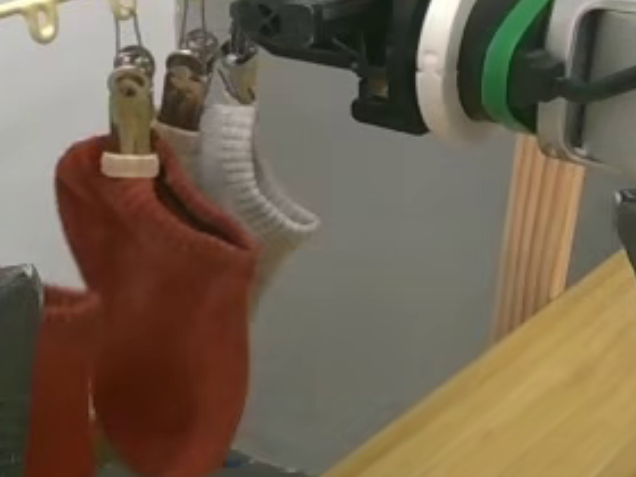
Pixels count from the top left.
**Question:** When you look at this picture and think about how far things are from the camera, which would you say is nearer, point (x=425, y=419) or the light grey sock at (x=253, y=157)?
**Answer:** That would be the light grey sock at (x=253, y=157).

**Question:** How much farther away does point (x=155, y=439) sit than point (x=21, y=350), in centimetres? Round it.
**Answer:** Roughly 32cm farther from the camera.

**Question:** What depth would a depth sensor at the camera report for the socks at (x=157, y=314), in centimetres? Round it.
**Answer:** I'd say 38cm.

**Question:** Distance of point (x=250, y=180) from the lens, in centimetres? Round it.
**Answer:** I'd estimate 37cm.

**Question:** Who's closer to the camera, point (x=166, y=103) or point (x=600, y=35)?
**Answer:** Point (x=600, y=35) sits closer.

**Question:** Tell me if point (x=269, y=189) is nearer to the camera than 16cm. Reply YES or NO.
**Answer:** NO

**Question:** Distance between point (x=166, y=103) and the socks at (x=157, y=314) please
[centimetres] Round it.
**Answer:** They're about 9cm apart.

